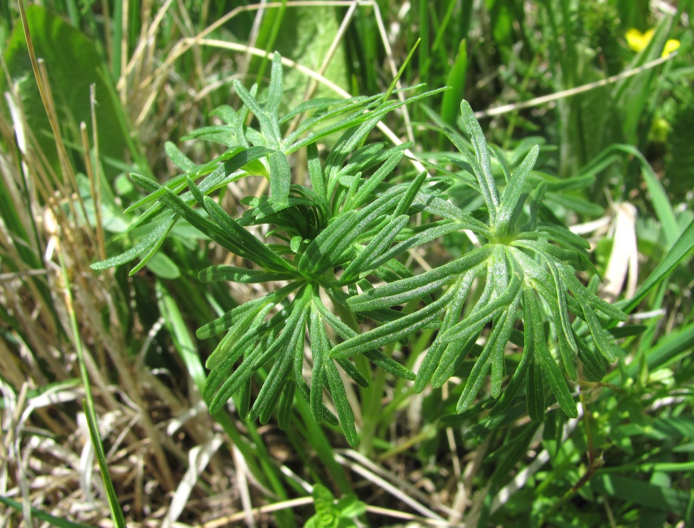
| the leaf rosette seen at (508, 290) - width | 6.2cm |
| depth reading for the leaf rosette seen at (508, 290) | 16.8cm |
| nearer item, the yellow flower seen at (645, 39) vs the green plant seen at (364, 253) | the green plant |
| the yellow flower seen at (645, 39) end-to-end length | 2.1cm |
| depth of the green grass blade seen at (104, 468) | 18.8cm |
